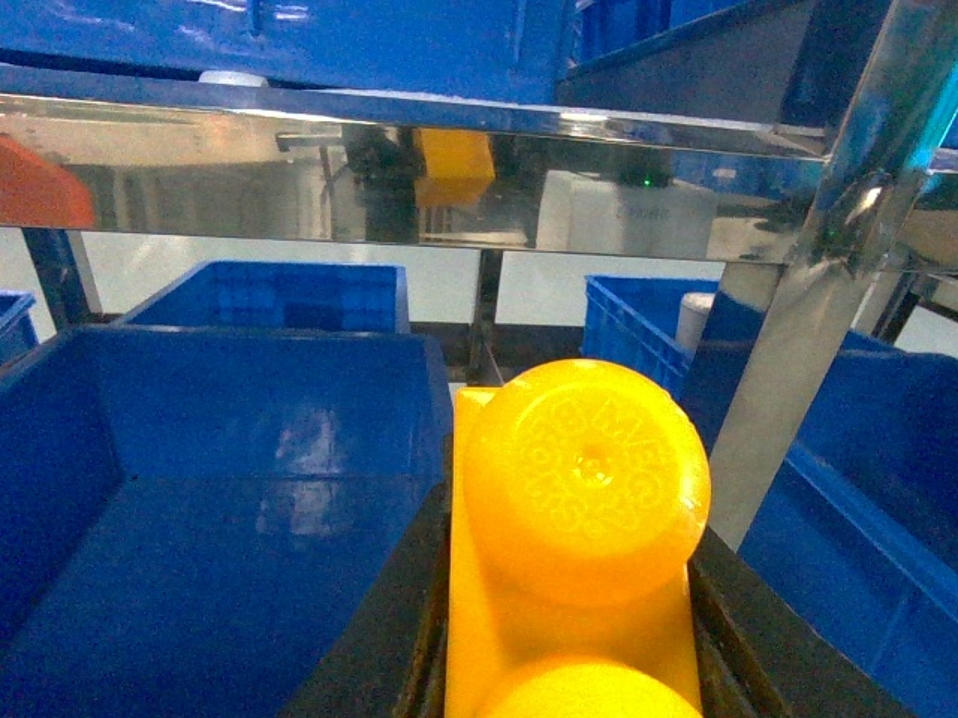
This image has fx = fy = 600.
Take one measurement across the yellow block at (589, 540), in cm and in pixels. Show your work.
Physical size ≈ 3.0 cm
Edge pixels: (449, 535), (696, 545)
Size in the image = √((696 − 449)² + (545 − 535)²) = 247 px
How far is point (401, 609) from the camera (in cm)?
6.6
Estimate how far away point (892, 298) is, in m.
1.099
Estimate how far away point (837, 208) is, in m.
0.202
